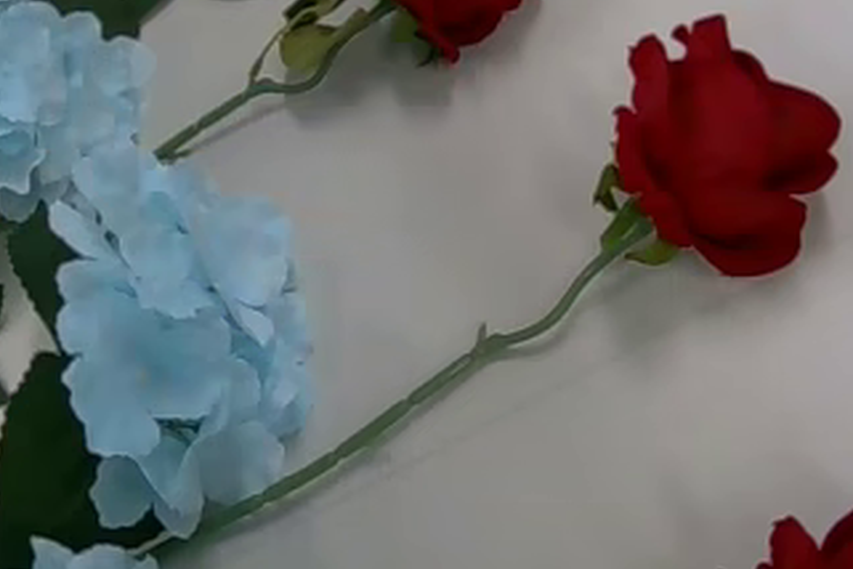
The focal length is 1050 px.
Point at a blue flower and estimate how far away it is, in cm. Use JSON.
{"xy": [187, 339], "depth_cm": 37.7}
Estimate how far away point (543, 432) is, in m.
0.378
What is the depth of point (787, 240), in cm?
36.5
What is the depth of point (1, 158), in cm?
50.2
